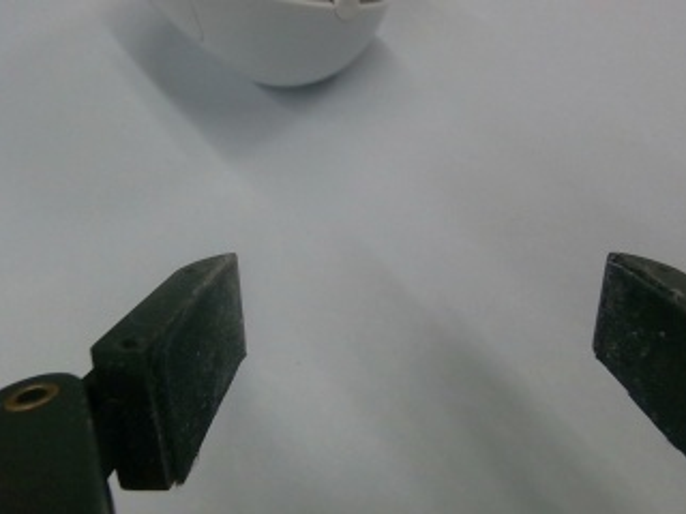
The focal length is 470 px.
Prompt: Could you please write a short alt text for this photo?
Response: Two dark gripper jaws reach over a pale surface, with a rounded white object partly visible at the top.

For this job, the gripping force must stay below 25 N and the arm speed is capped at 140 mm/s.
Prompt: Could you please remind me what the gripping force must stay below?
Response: 25 N

Prompt: Okay, the spot at (284, 37) versus the surface at (522, 84): which one's closer to the camera?
Response: the spot at (284, 37)

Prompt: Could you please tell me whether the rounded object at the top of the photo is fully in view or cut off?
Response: It is cut off by the top edge of the photo.

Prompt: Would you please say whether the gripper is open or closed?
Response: The gripper is open, with its two jaws well apart.

Prompt: Which is closer to the camera if you compare the surface at (348, 54) and the surface at (299, 354)?
Response: the surface at (299, 354)

